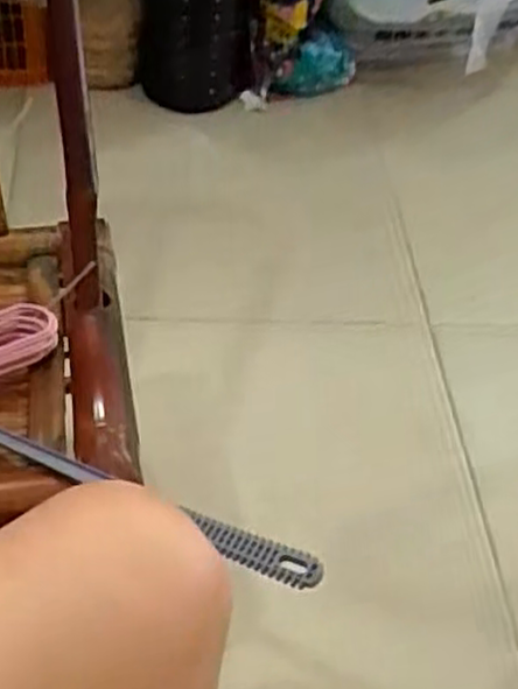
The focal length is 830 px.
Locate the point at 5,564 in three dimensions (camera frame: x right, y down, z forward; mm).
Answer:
(-121, 105, 377)

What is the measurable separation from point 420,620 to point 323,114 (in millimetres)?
978

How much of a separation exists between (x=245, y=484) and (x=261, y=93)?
0.824 m

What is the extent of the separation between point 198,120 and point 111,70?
0.570 ft

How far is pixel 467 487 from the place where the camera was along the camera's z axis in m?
1.027

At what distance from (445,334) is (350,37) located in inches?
24.64

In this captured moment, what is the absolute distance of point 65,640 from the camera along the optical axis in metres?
0.370

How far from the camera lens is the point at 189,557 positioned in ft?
1.344

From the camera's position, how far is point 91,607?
1.224ft

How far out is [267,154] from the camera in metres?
1.439

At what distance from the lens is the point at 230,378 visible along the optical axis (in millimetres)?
1083

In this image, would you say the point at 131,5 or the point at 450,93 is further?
the point at 450,93

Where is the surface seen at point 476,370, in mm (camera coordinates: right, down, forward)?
(290, 41, 1191)

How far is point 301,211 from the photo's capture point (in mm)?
1447

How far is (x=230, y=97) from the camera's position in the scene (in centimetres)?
156.9

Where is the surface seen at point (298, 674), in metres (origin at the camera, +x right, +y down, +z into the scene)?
(0.042, 0.343, 0.842)

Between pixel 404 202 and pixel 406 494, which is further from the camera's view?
pixel 404 202

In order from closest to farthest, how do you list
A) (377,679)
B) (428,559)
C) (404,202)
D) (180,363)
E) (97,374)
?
(97,374), (377,679), (428,559), (180,363), (404,202)

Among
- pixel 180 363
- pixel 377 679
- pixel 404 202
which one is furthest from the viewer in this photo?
pixel 404 202

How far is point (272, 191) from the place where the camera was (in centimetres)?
142.4

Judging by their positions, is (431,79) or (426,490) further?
(431,79)

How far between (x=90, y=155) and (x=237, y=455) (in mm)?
466

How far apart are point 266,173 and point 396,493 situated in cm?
63.5
